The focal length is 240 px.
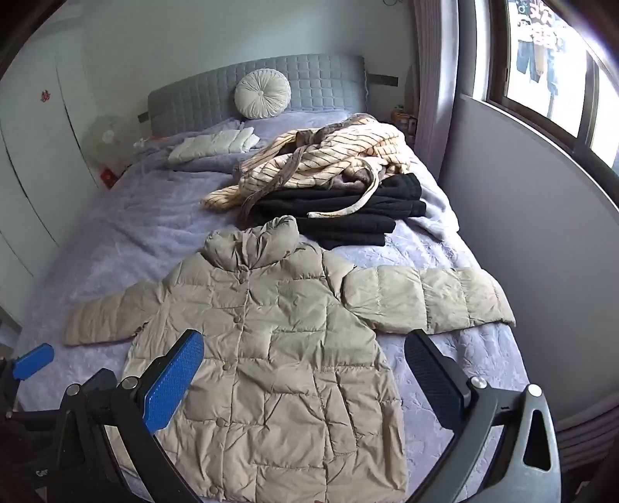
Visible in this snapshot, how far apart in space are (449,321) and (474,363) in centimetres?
7.9

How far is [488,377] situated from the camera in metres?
0.240

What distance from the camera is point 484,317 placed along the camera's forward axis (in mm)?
282

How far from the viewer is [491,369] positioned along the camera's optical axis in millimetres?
246

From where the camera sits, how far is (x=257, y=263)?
36.0 centimetres

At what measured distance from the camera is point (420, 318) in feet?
0.957

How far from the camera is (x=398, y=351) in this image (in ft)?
0.935

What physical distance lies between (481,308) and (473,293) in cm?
2.8

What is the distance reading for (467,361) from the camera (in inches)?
10.40

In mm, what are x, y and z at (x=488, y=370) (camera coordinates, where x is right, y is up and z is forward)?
(266, -159, 247)

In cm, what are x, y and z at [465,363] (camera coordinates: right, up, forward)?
(22.8, -14.5, 26.3)

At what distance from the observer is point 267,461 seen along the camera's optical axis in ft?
0.689

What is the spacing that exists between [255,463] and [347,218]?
1.249 feet

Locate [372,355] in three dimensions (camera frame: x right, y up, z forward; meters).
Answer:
(0.082, -0.115, 0.273)

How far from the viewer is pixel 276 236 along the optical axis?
13.99 inches
